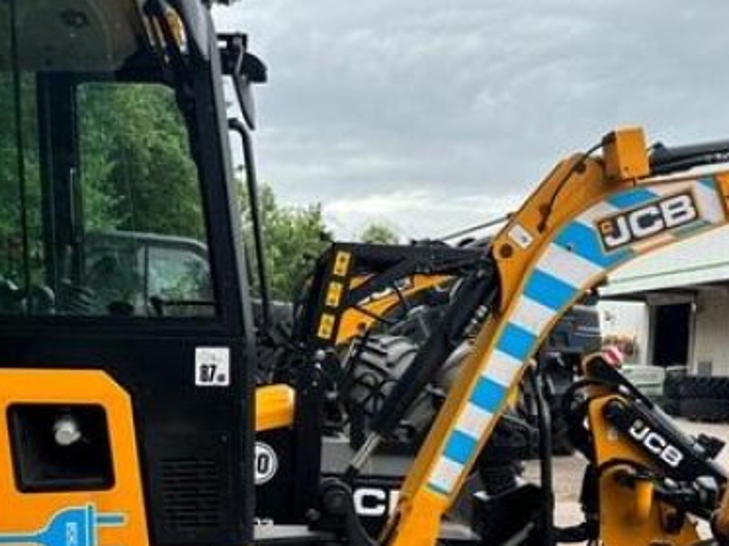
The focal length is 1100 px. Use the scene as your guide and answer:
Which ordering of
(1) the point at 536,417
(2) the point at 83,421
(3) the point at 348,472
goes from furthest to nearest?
(1) the point at 536,417, (3) the point at 348,472, (2) the point at 83,421

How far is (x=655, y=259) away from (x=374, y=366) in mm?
29669

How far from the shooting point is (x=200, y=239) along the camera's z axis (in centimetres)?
318

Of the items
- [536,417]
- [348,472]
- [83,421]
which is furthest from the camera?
[536,417]

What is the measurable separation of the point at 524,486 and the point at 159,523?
4.26 m

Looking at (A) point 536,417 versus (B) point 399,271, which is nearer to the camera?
(B) point 399,271

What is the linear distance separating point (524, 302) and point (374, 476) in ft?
3.81

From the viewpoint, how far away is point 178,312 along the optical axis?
3140 millimetres

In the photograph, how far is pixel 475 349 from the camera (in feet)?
13.4

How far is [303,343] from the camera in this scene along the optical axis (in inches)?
210

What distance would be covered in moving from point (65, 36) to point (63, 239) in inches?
22.9

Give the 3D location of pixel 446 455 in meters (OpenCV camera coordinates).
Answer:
(0.29, 0.65, 3.91)

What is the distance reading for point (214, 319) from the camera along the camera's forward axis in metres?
3.15

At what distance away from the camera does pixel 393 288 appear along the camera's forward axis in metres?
6.97

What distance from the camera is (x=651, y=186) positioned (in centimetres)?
432

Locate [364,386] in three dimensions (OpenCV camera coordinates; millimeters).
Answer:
(-2, 554, 5365)

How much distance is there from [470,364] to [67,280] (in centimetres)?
160

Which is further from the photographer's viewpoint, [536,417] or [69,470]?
[536,417]

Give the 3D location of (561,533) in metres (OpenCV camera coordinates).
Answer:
(1.23, 1.64, 6.99)

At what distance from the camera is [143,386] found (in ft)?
10.2

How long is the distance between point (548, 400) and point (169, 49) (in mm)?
4469

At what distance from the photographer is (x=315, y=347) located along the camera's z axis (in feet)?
17.4
